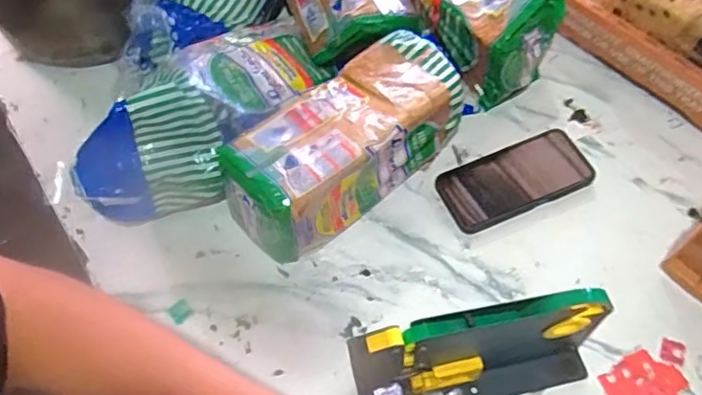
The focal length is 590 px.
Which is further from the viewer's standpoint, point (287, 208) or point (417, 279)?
point (417, 279)

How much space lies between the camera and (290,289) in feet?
2.08

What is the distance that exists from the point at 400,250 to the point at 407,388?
0.546 feet

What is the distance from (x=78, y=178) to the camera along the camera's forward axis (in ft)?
2.01

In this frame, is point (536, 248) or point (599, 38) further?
point (599, 38)

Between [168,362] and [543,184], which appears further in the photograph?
[543,184]

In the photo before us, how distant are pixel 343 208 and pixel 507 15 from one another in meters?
0.29

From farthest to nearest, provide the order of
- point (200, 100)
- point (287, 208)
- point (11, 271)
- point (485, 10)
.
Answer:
1. point (485, 10)
2. point (200, 100)
3. point (287, 208)
4. point (11, 271)

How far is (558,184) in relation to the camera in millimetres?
670

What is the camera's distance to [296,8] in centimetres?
73.3

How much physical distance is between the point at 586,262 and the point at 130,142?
0.49m

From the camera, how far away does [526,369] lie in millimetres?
572

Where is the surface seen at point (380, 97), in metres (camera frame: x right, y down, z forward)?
(0.032, -0.107, 0.636)

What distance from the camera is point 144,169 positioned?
2.053 feet

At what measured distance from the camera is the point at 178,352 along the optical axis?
0.37m

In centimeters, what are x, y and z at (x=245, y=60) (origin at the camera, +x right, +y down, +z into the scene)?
(-11.9, -15.4, 66.9)

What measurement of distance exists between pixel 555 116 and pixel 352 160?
0.969 feet

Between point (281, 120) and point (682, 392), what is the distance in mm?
470

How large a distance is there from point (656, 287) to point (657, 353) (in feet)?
0.23

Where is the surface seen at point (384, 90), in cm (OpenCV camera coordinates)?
(3.6, -11.5, 64.0)

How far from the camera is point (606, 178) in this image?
681mm

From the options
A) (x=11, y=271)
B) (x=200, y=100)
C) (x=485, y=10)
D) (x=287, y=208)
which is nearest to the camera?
(x=11, y=271)

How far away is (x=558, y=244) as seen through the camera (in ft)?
2.11
